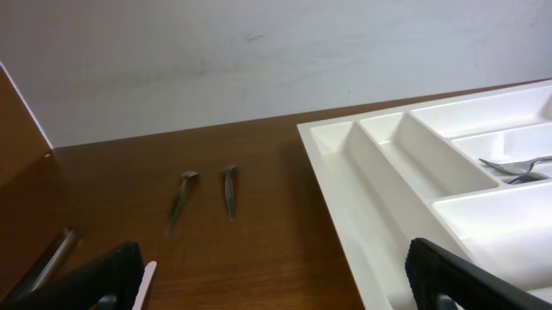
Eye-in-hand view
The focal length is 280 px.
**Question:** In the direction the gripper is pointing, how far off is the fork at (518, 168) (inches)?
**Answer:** 10 in

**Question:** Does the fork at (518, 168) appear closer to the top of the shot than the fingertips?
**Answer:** Yes

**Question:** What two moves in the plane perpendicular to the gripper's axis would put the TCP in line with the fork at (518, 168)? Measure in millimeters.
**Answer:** Right: 312 mm, down: 100 mm

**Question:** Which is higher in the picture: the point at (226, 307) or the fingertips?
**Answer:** The fingertips

